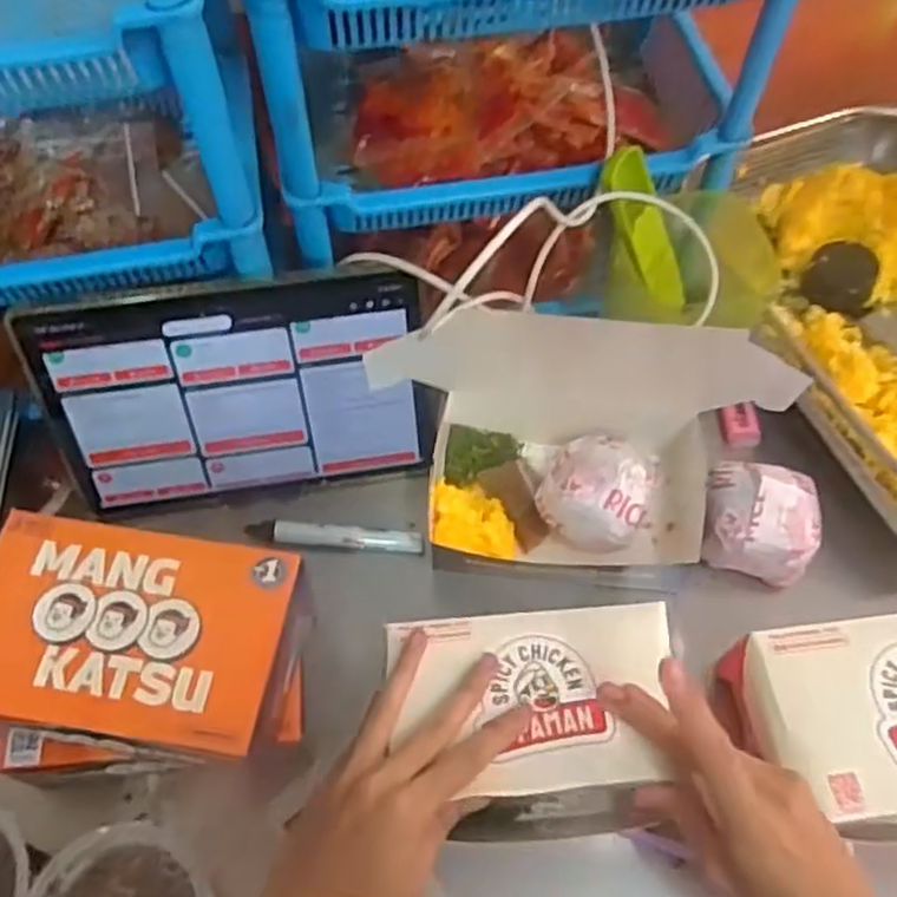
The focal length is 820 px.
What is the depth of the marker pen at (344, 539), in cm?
58.6
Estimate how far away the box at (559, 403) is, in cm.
56.1
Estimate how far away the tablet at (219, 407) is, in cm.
56.3
